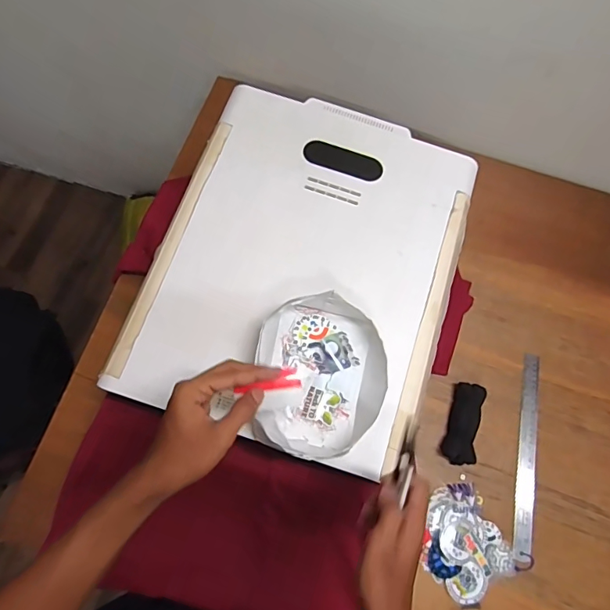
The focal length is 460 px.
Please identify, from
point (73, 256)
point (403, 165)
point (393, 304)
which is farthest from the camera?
point (73, 256)

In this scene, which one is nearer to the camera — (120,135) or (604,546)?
(604,546)

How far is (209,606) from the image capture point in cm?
66.2

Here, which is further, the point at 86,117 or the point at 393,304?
the point at 86,117

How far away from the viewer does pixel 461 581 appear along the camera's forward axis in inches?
26.72

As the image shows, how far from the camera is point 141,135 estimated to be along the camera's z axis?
2322mm

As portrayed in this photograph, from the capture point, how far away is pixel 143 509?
392mm

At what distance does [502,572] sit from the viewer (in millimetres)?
691

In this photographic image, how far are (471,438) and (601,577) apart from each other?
278 mm

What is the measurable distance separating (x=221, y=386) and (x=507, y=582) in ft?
1.880

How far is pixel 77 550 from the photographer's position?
0.370 meters

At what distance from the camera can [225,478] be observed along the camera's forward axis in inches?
27.90

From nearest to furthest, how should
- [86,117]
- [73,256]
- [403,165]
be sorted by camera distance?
1. [403,165]
2. [73,256]
3. [86,117]

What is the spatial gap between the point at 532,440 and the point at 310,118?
24.98 inches

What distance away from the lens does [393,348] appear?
0.606m

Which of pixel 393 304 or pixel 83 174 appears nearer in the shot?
pixel 393 304

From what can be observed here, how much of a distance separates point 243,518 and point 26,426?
27.03 inches

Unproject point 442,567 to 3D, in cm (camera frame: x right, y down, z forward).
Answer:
(20.5, 39.1, 68.0)

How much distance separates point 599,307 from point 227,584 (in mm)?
785

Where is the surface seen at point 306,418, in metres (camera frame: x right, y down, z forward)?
(0.003, 0.142, 0.570)

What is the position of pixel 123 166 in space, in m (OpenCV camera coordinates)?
(-0.948, -0.728, 2.394)

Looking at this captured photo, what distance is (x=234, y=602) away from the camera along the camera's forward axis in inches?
26.22

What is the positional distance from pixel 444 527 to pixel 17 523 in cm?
62.4
